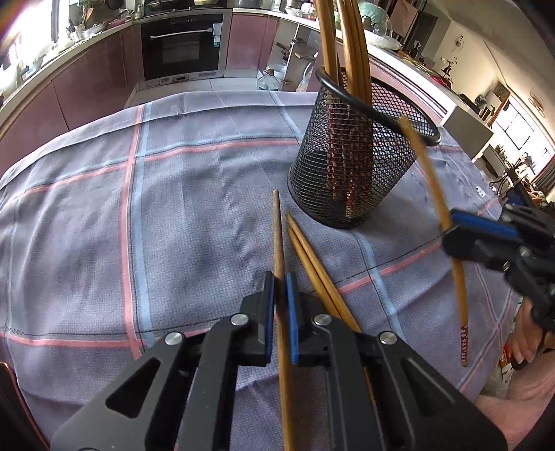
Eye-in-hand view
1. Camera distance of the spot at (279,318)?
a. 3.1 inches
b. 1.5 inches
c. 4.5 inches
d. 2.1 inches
c
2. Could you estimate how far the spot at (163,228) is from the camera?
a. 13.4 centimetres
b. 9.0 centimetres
a
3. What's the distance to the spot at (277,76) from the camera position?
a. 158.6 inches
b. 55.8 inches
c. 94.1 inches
b
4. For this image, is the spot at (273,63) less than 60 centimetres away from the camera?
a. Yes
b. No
b
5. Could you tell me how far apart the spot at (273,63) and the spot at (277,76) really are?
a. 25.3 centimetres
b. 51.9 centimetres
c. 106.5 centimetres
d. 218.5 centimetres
a
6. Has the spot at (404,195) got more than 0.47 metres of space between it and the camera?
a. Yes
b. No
b
